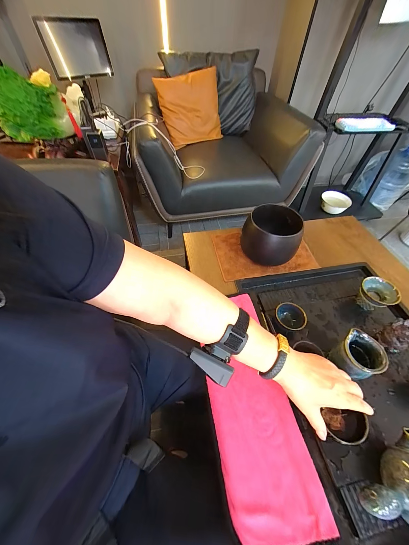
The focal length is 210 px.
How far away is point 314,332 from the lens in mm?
449

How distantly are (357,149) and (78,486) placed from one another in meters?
2.305

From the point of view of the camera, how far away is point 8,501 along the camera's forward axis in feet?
0.441

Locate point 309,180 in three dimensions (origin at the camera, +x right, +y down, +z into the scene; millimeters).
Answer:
(677, -591, 1324)

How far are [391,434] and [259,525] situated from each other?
26.3cm

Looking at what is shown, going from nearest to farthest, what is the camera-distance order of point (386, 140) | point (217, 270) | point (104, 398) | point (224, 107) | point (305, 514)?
point (104, 398), point (305, 514), point (217, 270), point (224, 107), point (386, 140)

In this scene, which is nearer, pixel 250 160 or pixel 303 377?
pixel 303 377

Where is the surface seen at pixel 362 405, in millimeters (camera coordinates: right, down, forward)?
(239, 202, 313)

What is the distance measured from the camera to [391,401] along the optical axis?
0.384m

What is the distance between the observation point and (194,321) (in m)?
0.272

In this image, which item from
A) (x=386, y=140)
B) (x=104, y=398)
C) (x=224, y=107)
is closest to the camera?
(x=104, y=398)

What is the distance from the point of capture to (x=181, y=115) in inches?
47.54

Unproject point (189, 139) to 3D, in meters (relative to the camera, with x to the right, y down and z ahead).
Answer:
(-0.098, -0.847, 1.315)

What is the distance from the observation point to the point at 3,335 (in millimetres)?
146

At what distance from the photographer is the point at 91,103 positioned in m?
1.181

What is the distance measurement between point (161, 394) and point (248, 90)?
5.821 ft

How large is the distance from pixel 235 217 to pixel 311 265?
1056 millimetres

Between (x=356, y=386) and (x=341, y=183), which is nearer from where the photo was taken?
(x=356, y=386)

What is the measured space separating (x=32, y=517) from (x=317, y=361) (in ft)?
1.158

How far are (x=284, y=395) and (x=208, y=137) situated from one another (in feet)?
4.994

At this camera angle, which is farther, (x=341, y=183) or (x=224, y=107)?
(x=341, y=183)

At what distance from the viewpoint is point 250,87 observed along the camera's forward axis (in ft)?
4.420

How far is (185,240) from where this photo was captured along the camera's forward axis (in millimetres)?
618
